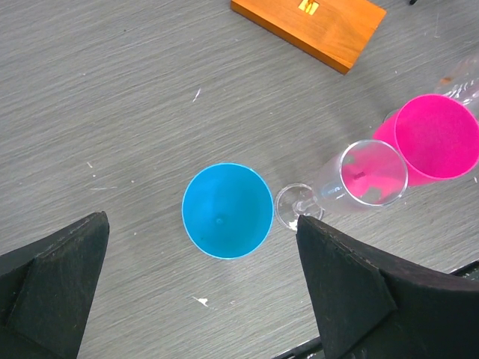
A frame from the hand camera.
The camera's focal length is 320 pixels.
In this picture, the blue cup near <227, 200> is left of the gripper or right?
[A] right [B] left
[A] right
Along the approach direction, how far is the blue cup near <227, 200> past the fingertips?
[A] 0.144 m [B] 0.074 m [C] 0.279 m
[A] 0.144 m
